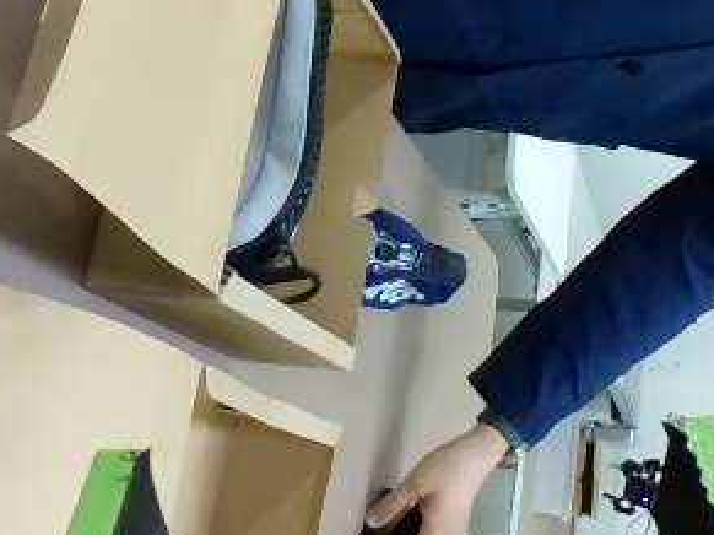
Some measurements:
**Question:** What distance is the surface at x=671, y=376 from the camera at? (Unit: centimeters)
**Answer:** 320.5

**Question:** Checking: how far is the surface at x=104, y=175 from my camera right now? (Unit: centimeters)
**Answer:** 30.3

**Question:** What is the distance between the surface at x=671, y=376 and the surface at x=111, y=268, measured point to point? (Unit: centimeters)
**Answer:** 308.2

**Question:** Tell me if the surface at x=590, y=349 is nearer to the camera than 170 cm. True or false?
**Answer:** true

